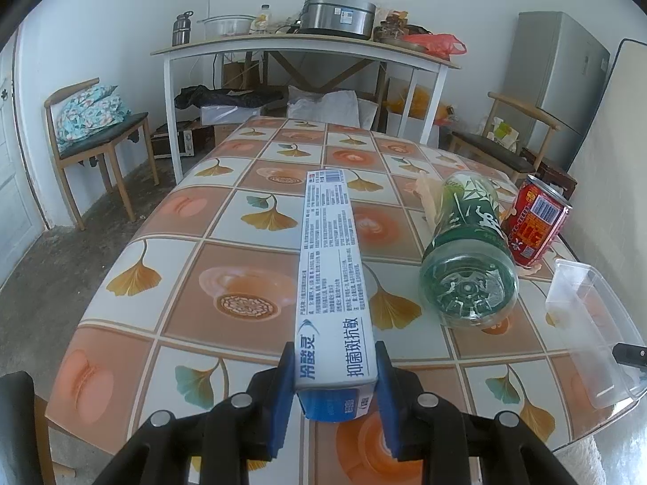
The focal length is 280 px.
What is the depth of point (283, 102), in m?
1.21
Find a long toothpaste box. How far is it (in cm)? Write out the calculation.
Position in the image: (332, 285)
Edges: (298, 281), (364, 281)
Span in pixels = 364 − 298 = 66 px
Actual span ≈ 3.4 cm
Depth = focal length × actual span / span in pixels = 280 × 3.4 / 66 = 14.4 cm
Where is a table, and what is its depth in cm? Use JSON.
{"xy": [254, 222], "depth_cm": 24.2}
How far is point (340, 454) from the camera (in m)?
0.12
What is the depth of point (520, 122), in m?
1.42
